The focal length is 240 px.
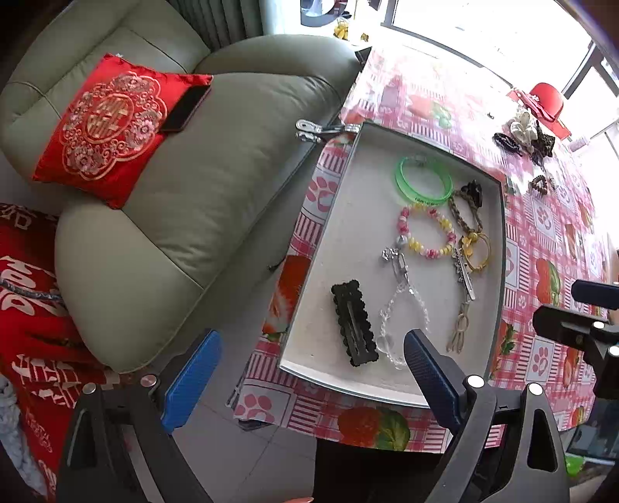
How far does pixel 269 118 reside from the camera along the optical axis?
40.9 centimetres

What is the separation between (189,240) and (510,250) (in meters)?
0.49

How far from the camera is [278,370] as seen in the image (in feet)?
0.69

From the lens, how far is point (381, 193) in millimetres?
261

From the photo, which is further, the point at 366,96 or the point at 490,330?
the point at 366,96

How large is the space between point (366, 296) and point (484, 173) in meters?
0.24

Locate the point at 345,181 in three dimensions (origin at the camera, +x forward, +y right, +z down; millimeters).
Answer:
(264, 39, -96)

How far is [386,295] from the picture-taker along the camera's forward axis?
9.04 inches

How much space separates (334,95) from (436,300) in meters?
0.50

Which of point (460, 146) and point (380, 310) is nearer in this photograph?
point (380, 310)

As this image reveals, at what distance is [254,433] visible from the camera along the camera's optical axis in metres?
0.65

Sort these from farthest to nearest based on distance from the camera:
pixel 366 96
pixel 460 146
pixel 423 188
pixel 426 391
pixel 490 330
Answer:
pixel 366 96 > pixel 460 146 > pixel 423 188 > pixel 490 330 > pixel 426 391

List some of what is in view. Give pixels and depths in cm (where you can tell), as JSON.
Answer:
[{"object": "red embroidered square cushion", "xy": [112, 124]}, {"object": "grey-green leather sofa", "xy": [163, 201], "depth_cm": 37.7}, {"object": "dark phone", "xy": [186, 108], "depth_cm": 41.8}]

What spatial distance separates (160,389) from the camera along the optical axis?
0.06 m

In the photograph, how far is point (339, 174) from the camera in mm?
271

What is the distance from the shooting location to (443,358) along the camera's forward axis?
81 mm

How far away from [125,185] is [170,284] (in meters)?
0.28

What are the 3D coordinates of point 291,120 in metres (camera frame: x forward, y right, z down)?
(0.418, -0.042, -0.290)
